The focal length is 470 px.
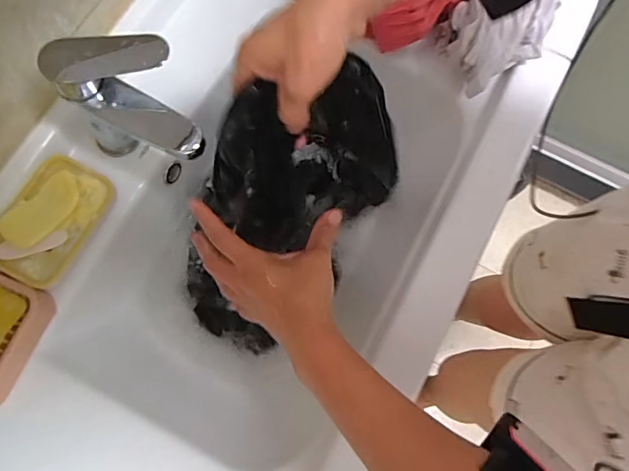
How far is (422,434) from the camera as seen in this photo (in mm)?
300

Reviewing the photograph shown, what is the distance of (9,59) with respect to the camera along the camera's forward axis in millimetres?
439

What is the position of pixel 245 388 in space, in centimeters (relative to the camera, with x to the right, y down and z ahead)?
(-8.0, 17.6, 53.9)

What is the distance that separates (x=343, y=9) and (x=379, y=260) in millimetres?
320

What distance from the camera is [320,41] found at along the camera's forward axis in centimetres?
32.7

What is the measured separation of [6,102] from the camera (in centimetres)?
45.7

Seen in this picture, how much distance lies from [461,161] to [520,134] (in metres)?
0.074

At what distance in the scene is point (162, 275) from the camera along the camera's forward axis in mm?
585

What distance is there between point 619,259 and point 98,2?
569 mm

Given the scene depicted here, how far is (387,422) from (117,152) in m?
0.409

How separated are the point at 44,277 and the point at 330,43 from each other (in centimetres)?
37.3

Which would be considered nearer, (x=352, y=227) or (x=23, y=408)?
(x=23, y=408)

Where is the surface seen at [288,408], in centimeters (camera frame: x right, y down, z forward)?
(-2.9, 19.2, 51.8)

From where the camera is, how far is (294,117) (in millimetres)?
371

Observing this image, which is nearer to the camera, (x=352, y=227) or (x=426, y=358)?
(x=426, y=358)

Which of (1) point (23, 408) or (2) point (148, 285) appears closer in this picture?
(1) point (23, 408)

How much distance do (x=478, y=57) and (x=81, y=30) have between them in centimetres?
43.3

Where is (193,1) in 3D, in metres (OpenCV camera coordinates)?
(-0.149, -0.289, 0.575)

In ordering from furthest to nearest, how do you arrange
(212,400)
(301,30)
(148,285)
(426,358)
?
(148,285) > (212,400) > (426,358) > (301,30)

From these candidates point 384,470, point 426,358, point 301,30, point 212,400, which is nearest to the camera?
point 384,470

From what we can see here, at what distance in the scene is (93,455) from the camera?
0.485 metres

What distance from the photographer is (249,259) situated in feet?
1.334

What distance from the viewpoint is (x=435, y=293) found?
49.9 centimetres
